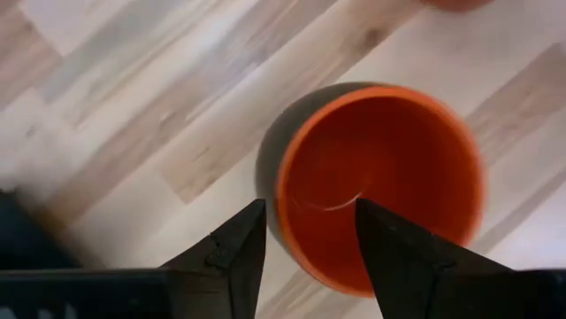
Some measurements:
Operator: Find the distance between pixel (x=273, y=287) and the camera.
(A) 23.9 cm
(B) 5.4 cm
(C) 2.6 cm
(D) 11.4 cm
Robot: A
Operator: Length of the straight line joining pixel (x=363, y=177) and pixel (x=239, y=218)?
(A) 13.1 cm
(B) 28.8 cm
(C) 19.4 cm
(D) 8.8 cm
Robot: A
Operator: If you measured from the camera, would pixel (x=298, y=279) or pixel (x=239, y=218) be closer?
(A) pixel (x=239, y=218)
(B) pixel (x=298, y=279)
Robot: A
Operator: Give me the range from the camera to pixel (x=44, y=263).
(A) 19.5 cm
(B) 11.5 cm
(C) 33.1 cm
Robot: A
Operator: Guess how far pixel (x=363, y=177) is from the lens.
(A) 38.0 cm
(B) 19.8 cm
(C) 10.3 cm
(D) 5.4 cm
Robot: B
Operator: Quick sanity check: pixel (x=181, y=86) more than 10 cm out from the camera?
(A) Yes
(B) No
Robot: A
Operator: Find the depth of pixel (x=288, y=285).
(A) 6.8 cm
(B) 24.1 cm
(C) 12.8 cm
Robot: B
